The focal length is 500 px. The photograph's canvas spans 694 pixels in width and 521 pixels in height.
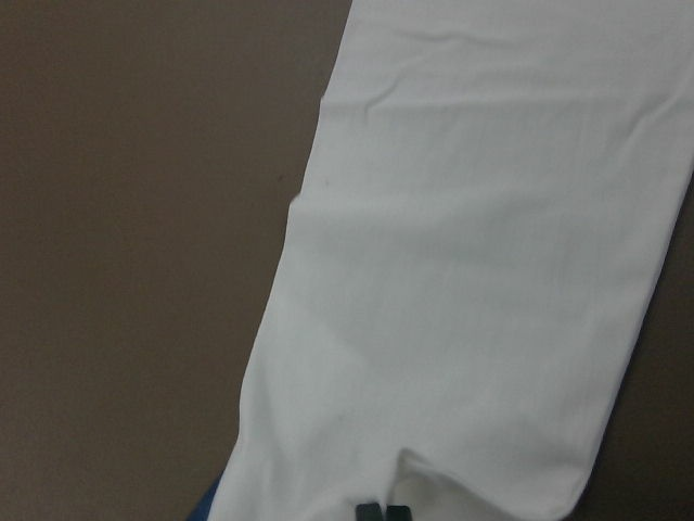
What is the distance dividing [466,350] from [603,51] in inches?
6.66

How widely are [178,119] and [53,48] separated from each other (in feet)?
0.463

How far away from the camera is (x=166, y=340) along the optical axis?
259 millimetres

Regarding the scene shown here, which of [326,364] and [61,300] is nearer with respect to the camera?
[326,364]

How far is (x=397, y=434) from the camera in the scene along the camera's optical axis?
0.214 metres

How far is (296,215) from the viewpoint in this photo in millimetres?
266

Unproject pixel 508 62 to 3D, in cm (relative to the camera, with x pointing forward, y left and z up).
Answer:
(26.8, -8.5, 10.7)

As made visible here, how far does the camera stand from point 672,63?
0.805 ft

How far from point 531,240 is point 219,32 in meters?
0.241

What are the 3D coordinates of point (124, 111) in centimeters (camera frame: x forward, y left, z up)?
(32.5, 14.4, 9.8)

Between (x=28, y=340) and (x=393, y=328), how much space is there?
0.204 metres

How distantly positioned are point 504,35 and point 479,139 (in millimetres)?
67

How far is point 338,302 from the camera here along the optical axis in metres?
0.243

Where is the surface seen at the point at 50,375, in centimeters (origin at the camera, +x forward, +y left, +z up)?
(26.8, 15.8, -5.9)

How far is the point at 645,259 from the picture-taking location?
8.52 inches

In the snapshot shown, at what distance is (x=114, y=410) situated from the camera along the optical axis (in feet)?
0.825

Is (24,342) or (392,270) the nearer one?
(392,270)

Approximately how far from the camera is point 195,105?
0.312 meters

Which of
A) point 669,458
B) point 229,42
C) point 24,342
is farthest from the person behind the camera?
point 229,42

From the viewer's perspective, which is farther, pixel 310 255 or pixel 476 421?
pixel 310 255

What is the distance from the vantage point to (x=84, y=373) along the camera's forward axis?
0.863 ft

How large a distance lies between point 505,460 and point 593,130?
6.24 inches

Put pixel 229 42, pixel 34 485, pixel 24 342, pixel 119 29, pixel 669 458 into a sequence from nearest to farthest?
pixel 669 458 < pixel 34 485 < pixel 24 342 < pixel 229 42 < pixel 119 29
